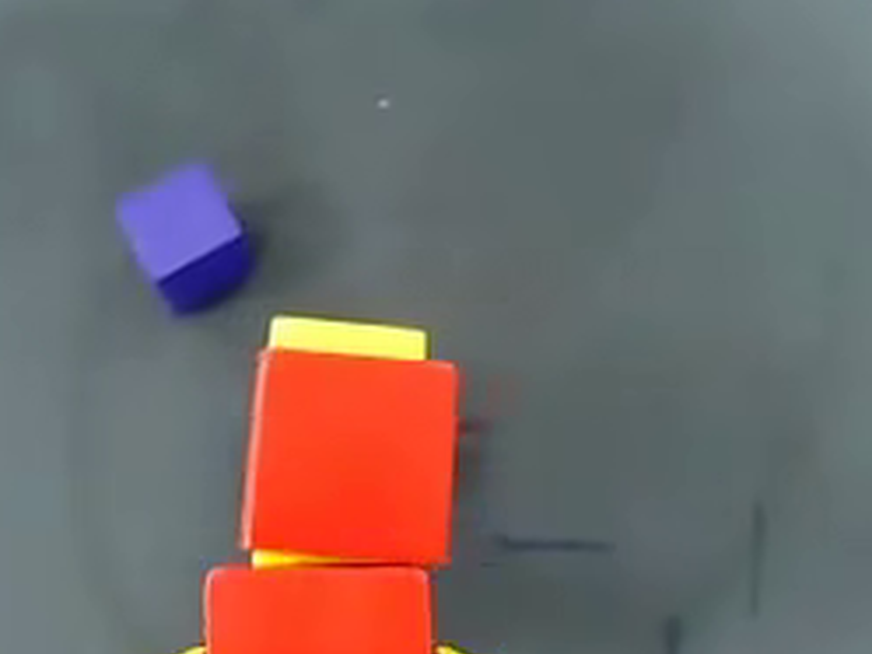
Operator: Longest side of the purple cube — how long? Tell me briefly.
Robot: close to 43 mm
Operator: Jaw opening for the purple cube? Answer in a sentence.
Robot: I'd estimate 30 mm.
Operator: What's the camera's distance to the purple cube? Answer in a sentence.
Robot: I'd estimate 211 mm.
